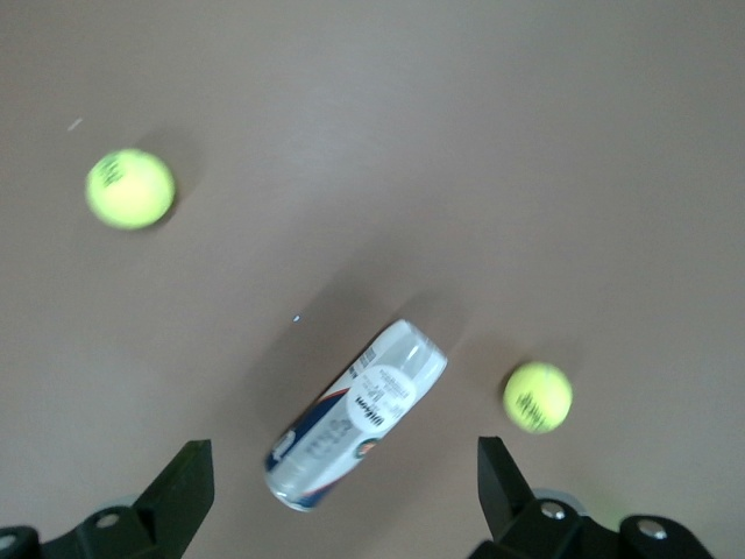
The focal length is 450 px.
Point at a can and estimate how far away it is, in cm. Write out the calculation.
Pixel: (324, 445)
Endpoints: (275, 496), (427, 338)
Apparent size = sqrt((427 - 275)**2 + (496 - 338)**2) = 219 px
Actual size ~ 21.6 cm
Distance = focal length * actual size / apparent size = 450 * 21.6 / 219 = 44.4 cm
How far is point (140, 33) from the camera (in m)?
0.42
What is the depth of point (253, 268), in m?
0.47
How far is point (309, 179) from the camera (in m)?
0.46
